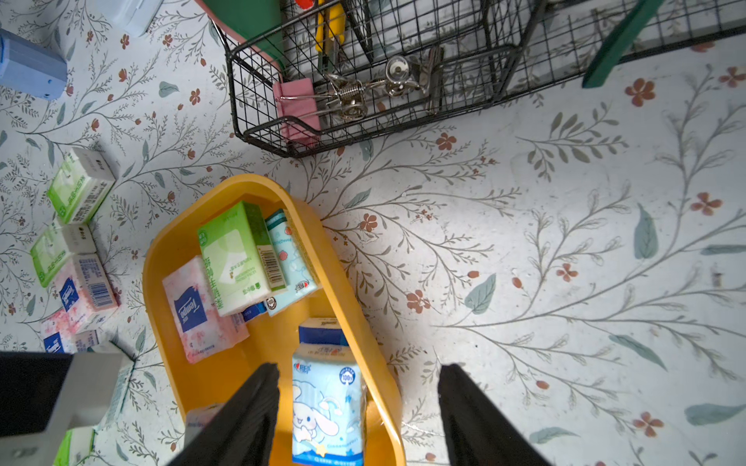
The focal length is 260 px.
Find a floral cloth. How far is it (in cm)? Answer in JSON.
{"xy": [534, 228], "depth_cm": 20.3}
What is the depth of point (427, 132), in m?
0.228
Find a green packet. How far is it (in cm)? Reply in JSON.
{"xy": [242, 264], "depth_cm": 20.5}
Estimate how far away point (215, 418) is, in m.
0.069
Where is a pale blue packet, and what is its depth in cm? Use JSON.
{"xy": [327, 377], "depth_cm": 18.3}
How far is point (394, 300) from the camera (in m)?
0.235
